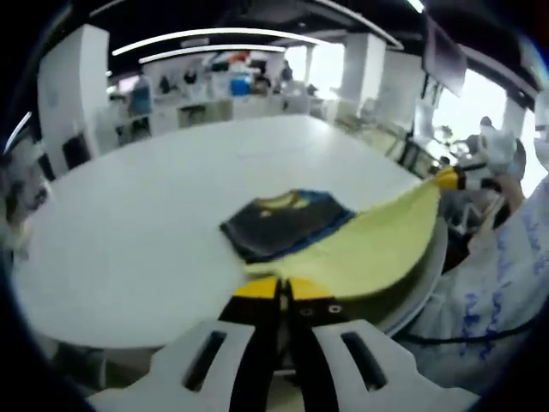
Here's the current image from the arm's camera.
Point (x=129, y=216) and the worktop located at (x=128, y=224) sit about 0.03 metres from each other.
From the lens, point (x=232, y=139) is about 0.88 metres away.
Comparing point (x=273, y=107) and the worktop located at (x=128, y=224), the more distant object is point (x=273, y=107).
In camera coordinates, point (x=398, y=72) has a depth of 3.02 metres.
